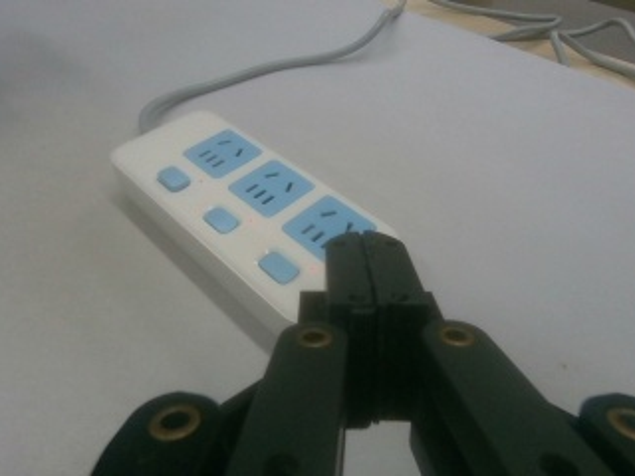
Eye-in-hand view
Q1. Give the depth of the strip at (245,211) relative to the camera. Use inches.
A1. 9 in

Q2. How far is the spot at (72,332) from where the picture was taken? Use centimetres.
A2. 21 cm

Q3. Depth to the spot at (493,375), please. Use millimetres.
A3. 62 mm

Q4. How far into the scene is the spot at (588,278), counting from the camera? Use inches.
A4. 9 in

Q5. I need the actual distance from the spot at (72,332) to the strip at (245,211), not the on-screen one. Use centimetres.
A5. 10 cm

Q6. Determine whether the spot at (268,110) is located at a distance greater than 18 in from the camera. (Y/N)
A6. N

